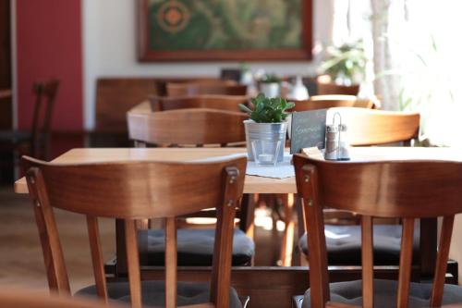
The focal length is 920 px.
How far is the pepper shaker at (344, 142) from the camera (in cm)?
276.6
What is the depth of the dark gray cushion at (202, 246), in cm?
313.3
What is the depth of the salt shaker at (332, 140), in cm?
275.2
